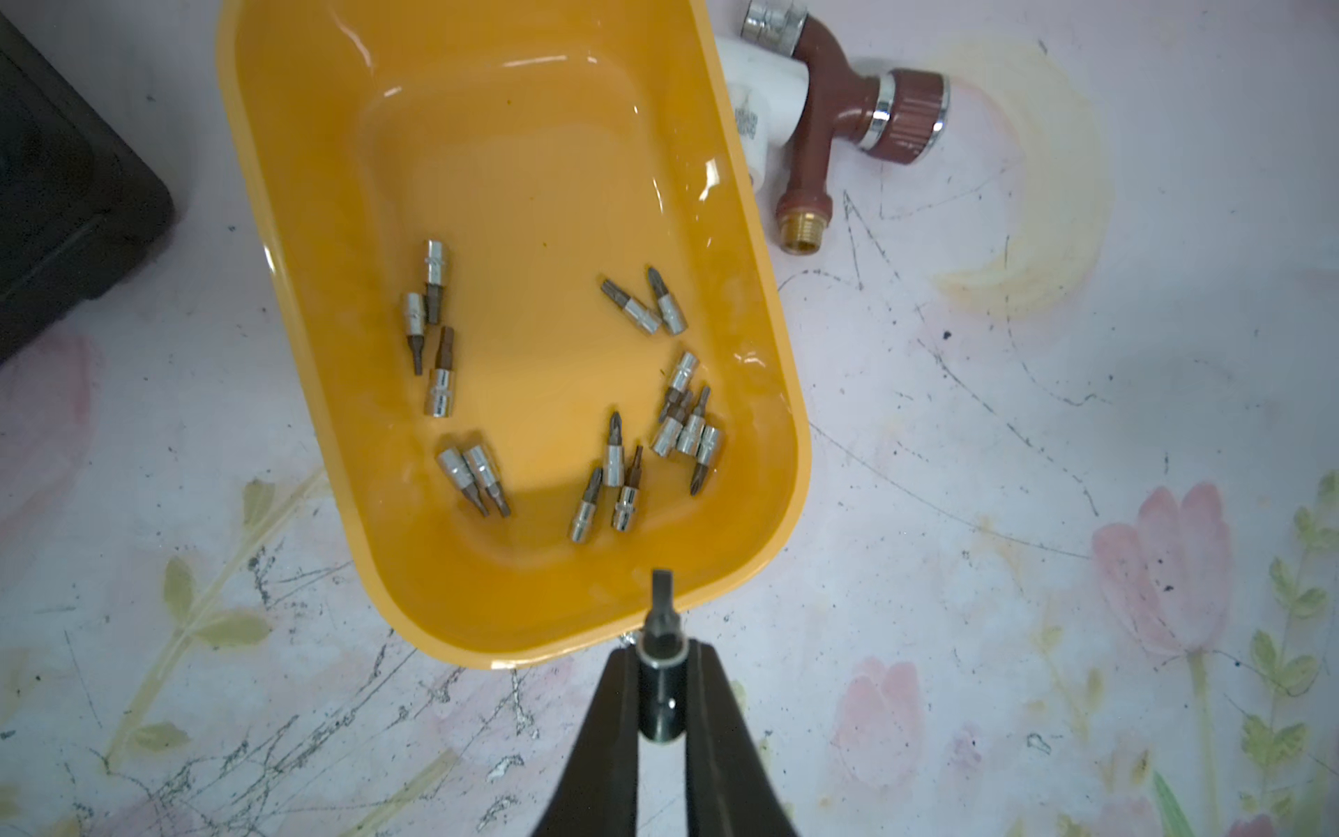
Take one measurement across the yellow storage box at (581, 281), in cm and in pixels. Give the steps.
Real span: about 16.4 cm
Endpoints: (293, 354), (763, 236)
Span in the image = sqrt((763 - 293)^2 + (354 - 236)^2) = 485 px
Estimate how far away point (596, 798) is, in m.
0.060
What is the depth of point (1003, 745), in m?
0.268
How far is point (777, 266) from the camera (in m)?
0.247
